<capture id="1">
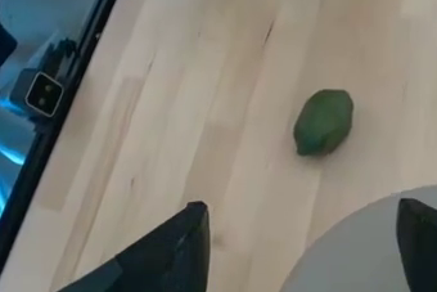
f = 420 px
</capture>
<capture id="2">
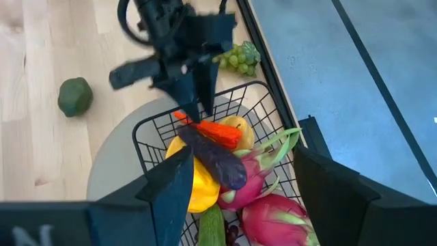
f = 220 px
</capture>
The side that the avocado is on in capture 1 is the right.
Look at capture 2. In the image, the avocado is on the left.
